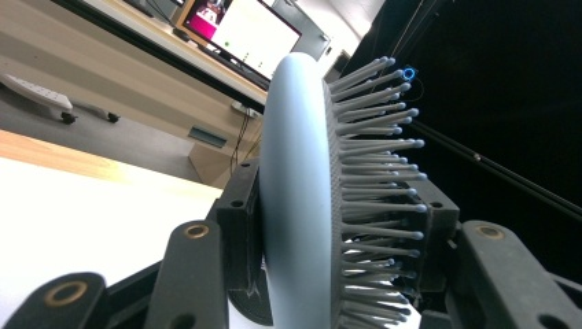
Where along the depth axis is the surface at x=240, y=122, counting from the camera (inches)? 64.2 in.
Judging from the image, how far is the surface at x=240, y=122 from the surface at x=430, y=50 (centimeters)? 103.0 cm.
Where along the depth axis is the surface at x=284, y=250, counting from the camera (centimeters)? 7.5 cm.
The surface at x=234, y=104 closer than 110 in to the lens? Yes.
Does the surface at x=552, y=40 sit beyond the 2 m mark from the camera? No.
